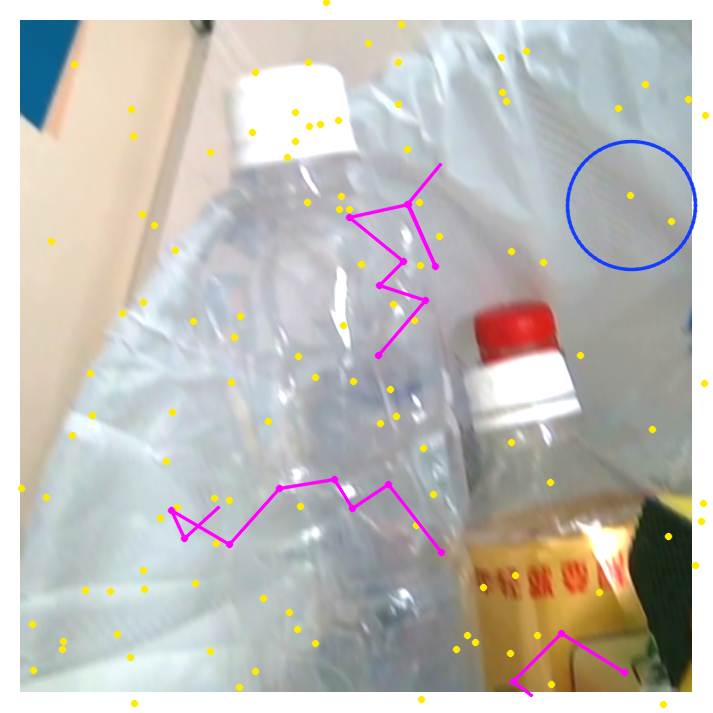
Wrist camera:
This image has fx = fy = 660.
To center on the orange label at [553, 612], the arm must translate right.
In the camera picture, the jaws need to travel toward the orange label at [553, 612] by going down.
